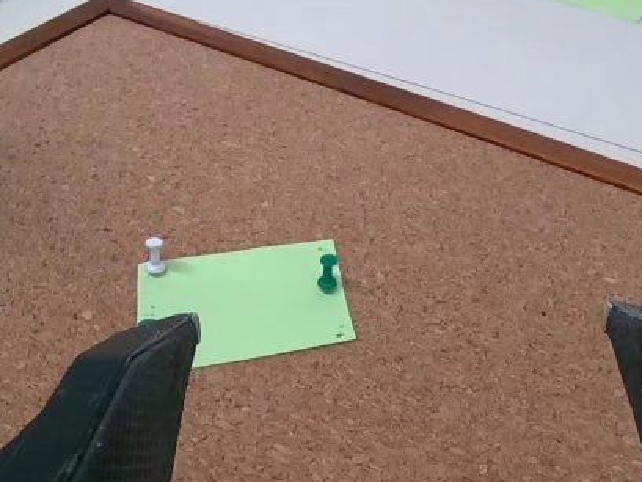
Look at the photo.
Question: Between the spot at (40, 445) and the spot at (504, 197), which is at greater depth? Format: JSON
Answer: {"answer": "spot at (504, 197)"}

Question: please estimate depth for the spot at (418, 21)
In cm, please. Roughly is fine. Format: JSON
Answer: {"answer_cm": 42}

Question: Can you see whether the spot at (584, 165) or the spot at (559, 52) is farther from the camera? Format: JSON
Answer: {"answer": "spot at (559, 52)"}

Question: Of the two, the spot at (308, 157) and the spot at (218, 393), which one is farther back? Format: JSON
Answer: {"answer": "spot at (308, 157)"}

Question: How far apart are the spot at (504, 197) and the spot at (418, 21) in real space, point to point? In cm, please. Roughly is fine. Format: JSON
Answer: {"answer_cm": 20}

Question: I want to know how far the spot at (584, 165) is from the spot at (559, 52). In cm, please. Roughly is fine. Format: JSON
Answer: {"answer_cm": 14}

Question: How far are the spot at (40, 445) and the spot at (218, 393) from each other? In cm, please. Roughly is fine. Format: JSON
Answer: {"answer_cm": 14}

